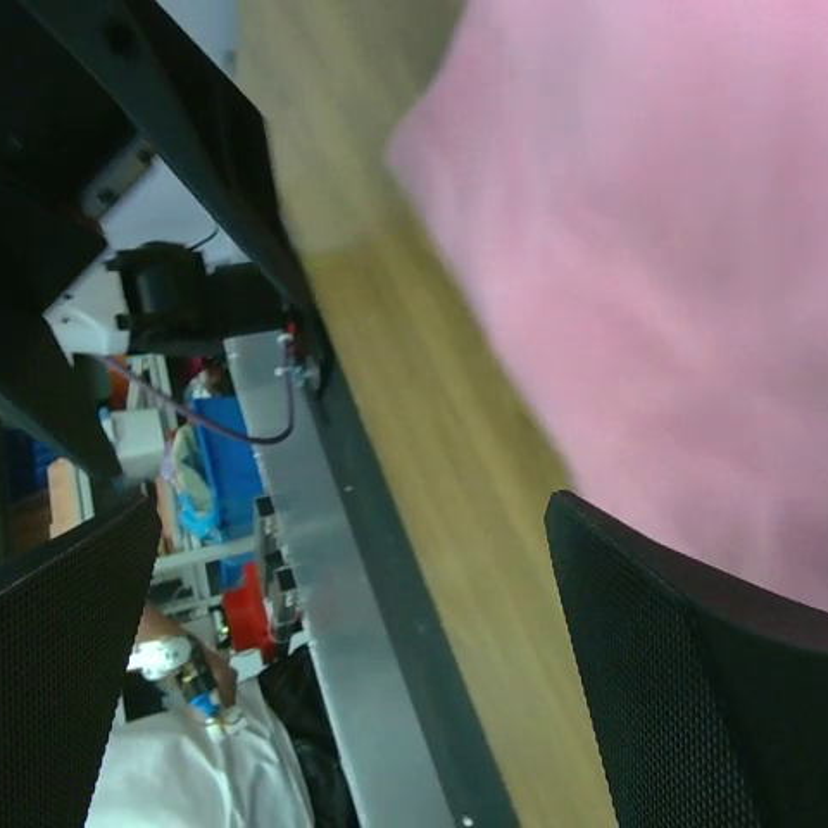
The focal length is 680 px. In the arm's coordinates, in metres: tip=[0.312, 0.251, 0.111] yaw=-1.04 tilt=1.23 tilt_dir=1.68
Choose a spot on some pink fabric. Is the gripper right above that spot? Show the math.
Pink fabric: pixel (668, 190)
Going straight down, the gripper lands at: (693, 427)
Gap right in the picture ≈ -0.022 m
Gap up in the picture ≈ 0.058 m
Picture right, in the arm's axes = (cos(yaw), sin(yaw)) = (cos(-1.04), sin(-1.04)) = (0.506, -0.862)
Picture up, in the arm's axes = (-sin(yaw), cos(yaw)) = (0.862, 0.506)
Move = gap right × picture right + gap up × picture up = -0.022 × (0.506, -0.862) + 0.058 × (0.862, 0.506) = (0.039, 0.048) m
Goal = tip + move = (0.312, 0.251) + (0.039, 0.048) = (0.351, 0.299) m
Length of the move = √(0.039² + 0.048²) = 0.062 m
Lined up (within 0.02 m)? 0.062 ≥ 0.02, so no
